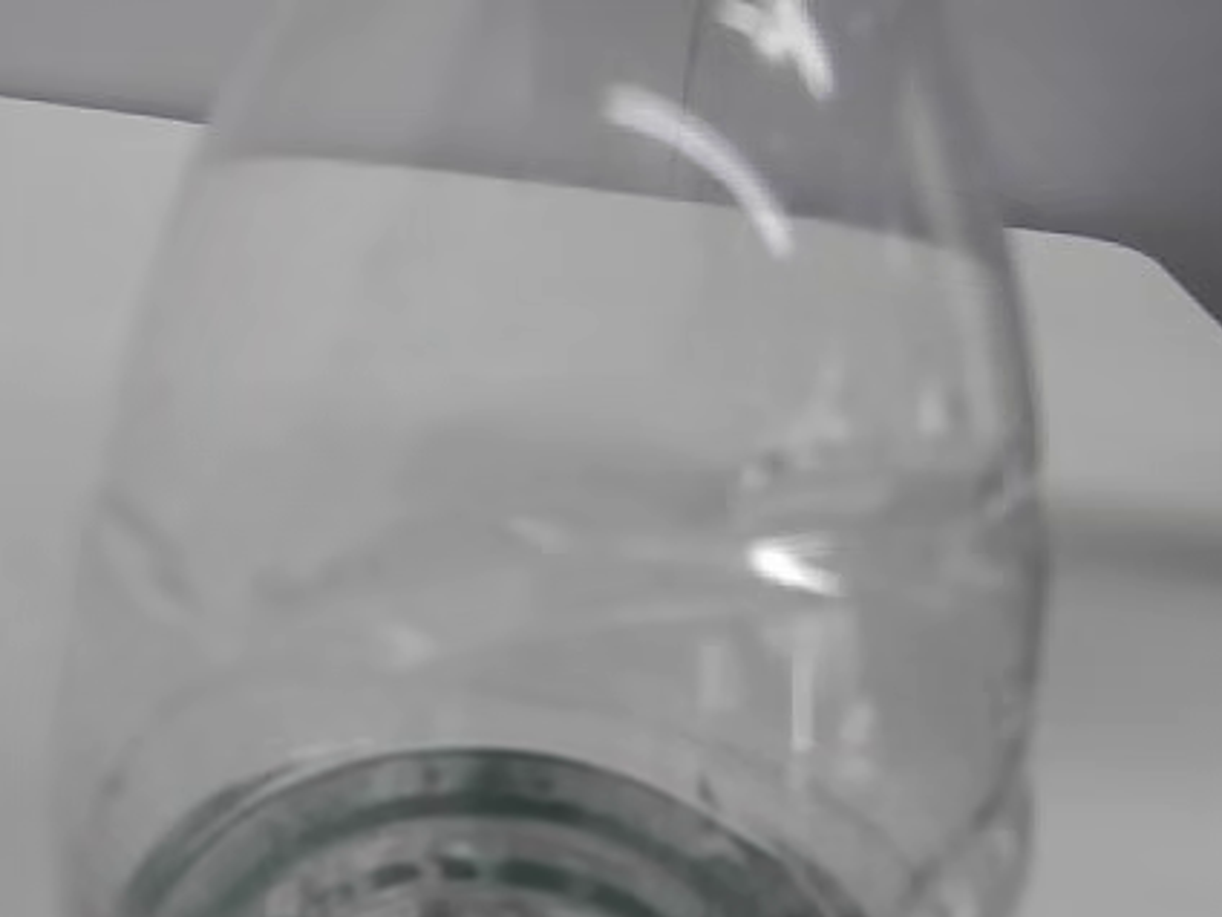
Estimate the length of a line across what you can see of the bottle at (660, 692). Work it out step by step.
Actual size ≈ 20.1 cm
Edges: (67, 692), (1033, 692)
Apparent size = 1033 - 67 = 966 px
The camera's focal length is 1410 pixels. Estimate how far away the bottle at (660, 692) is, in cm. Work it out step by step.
Distance = focal length · actual size / apparent size = 1410 · 20.1 / 966 = 29.3 cm
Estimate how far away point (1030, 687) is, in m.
0.305
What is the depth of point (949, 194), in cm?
61.0
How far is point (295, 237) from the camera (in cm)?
47.7
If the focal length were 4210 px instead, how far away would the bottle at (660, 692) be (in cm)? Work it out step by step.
Distance = focal length · actual size / apparent size = 4210 · 20.1 / 966 = 87.6 cm
